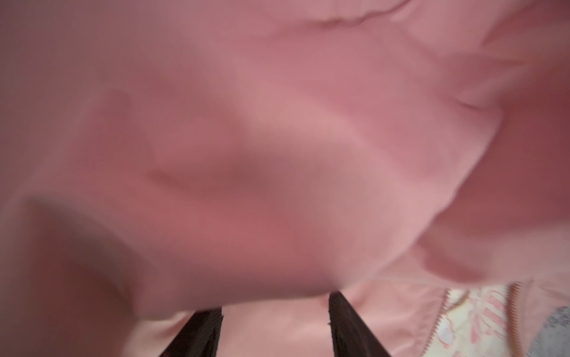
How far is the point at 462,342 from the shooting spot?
20.3 cm

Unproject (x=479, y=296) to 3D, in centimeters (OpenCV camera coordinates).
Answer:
(20.7, 10.3, 20.2)

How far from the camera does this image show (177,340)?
0.205ft

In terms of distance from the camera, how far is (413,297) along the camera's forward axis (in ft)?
0.572

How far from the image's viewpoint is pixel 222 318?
89 mm

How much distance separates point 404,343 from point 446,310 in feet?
0.175

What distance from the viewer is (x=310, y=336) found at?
144 millimetres

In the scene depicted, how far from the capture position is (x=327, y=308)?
145 millimetres

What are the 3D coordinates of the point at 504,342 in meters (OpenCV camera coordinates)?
(0.262, 0.165, 0.228)

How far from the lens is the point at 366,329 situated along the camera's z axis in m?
0.068

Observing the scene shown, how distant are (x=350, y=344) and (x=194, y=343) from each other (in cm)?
5.2

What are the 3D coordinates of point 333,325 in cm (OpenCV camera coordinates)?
(2.5, 5.6, 8.7)

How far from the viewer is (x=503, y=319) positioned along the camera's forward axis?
220 mm

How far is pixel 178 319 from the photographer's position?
0.406 ft
